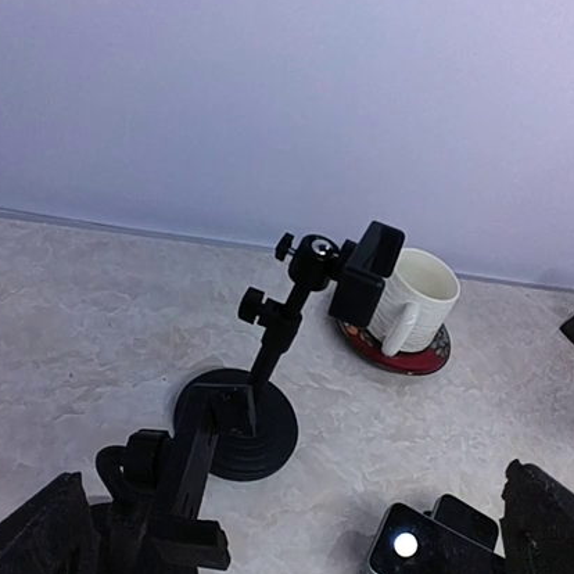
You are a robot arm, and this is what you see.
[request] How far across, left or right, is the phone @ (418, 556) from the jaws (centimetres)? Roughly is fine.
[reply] 10 centimetres right
